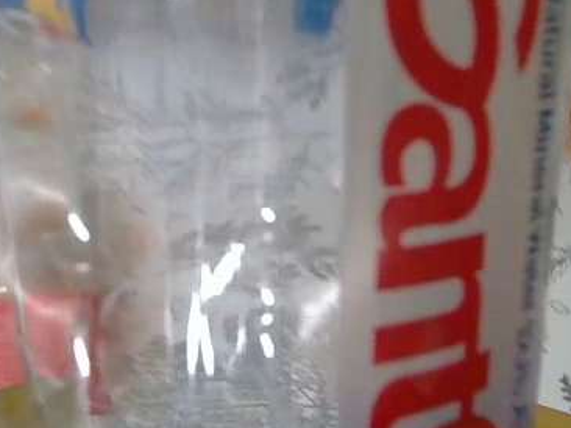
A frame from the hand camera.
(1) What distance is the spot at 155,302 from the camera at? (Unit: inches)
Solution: roughly 7.1 inches
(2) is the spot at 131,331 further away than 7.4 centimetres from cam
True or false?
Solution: true
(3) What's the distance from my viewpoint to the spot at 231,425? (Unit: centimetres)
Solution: roughly 17.8 centimetres
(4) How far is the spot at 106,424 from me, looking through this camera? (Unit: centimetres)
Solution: roughly 17.7 centimetres
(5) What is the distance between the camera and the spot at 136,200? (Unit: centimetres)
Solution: roughly 18.4 centimetres
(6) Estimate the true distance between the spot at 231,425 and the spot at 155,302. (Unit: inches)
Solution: roughly 1.6 inches
